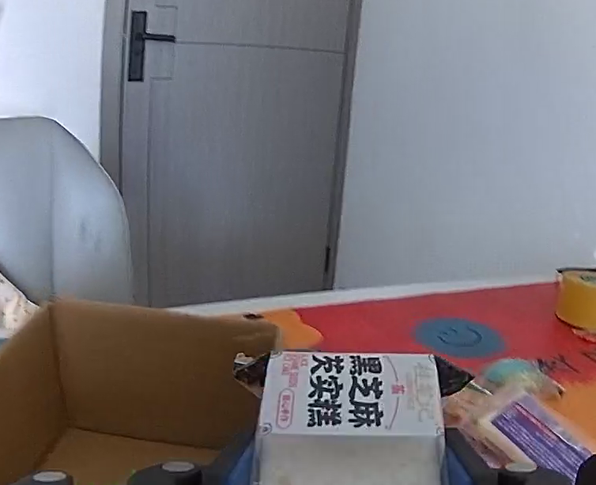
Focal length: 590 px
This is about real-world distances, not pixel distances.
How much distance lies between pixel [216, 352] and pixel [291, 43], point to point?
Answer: 178 centimeters
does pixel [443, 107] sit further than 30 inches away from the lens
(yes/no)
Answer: yes
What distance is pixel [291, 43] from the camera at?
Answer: 196 centimeters
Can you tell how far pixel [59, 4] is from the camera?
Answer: 165 centimeters
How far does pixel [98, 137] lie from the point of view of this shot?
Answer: 182 centimeters
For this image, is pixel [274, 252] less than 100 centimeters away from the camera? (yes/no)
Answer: no
